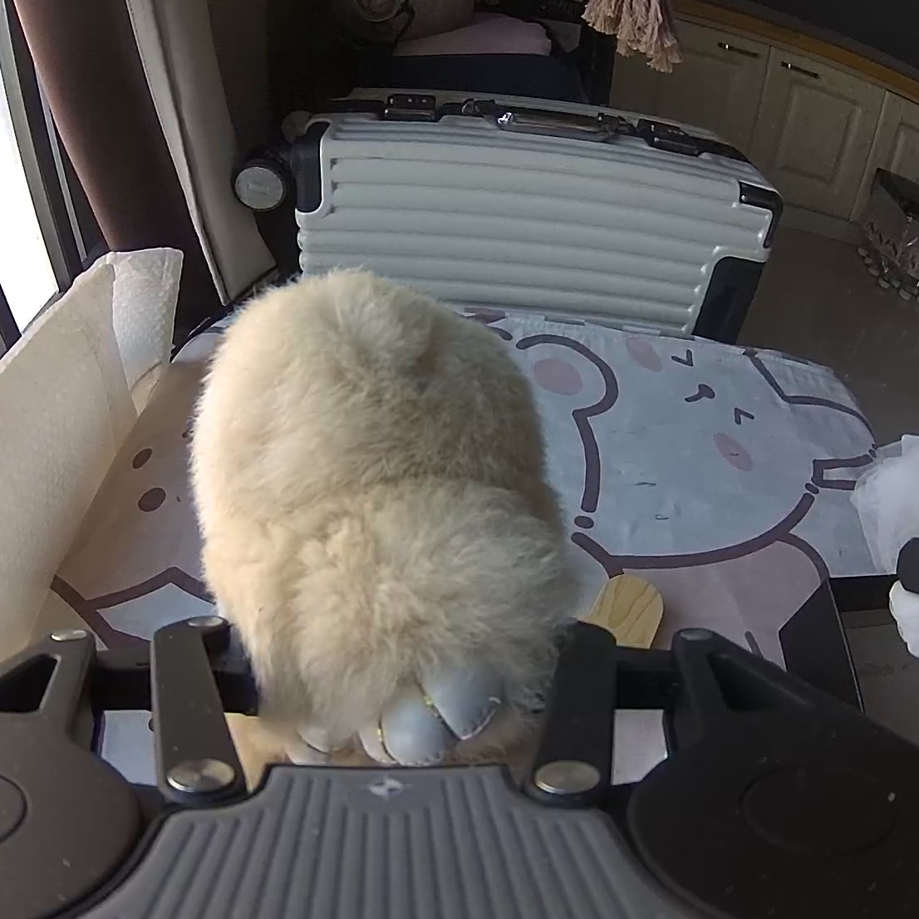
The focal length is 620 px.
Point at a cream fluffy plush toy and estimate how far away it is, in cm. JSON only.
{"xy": [383, 555], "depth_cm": 9.7}
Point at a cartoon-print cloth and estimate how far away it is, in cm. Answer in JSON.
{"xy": [701, 465], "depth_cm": 47.7}
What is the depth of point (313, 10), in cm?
64.4
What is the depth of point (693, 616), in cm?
38.0
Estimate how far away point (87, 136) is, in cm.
44.2
